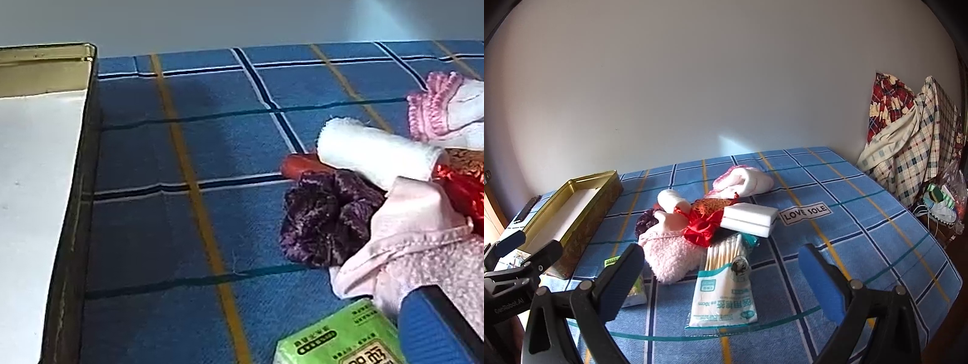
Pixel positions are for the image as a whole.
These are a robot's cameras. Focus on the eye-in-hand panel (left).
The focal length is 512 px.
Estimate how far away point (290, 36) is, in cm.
50.0
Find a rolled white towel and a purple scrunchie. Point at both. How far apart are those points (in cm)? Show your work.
Rolled white towel: at (373, 150), depth ≈ 27.2 cm
Purple scrunchie: at (327, 213), depth ≈ 25.1 cm
Difference in the image plane ≈ 4.5 cm
Depth difference = 27.2 − 25.1 = 2.1 cm
Total distance = √(difference in the image plane² + depth difference²) = √(4.5² + 2.1²) = 5.0 cm
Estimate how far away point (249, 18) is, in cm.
48.1
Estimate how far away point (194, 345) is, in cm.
21.6
